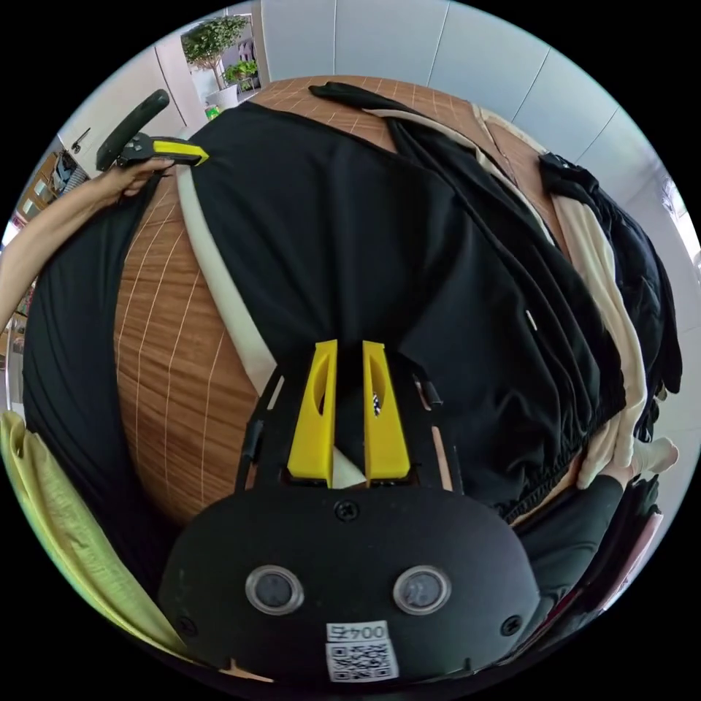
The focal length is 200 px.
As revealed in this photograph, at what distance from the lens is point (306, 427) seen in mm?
73

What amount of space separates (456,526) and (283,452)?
0.059 meters

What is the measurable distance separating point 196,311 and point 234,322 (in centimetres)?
5.9

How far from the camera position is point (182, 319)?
0.552 ft

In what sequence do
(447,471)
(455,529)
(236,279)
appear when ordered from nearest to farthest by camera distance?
(455,529) → (447,471) → (236,279)

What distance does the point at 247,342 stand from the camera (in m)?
0.156

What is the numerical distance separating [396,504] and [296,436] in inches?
1.66

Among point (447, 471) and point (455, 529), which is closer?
point (455, 529)

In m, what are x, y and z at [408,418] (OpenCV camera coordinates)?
(0.022, 0.024, 0.076)

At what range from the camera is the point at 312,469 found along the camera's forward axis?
0.060 m

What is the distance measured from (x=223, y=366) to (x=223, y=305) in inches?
2.15

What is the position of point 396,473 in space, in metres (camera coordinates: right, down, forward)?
(0.014, 0.038, 0.059)

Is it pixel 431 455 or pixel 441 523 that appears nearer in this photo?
pixel 441 523

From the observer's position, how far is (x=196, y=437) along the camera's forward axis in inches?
6.32

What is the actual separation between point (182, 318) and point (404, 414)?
0.227m

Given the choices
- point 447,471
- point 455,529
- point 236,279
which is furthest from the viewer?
point 236,279

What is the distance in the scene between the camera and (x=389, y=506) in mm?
45

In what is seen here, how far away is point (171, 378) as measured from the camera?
0.541 ft

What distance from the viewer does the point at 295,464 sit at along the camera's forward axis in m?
0.061

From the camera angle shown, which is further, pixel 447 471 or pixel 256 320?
pixel 256 320

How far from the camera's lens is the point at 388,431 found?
0.072 meters

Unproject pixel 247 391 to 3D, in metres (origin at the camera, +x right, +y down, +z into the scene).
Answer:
(-0.091, 0.029, 0.162)

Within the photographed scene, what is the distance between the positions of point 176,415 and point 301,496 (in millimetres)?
208
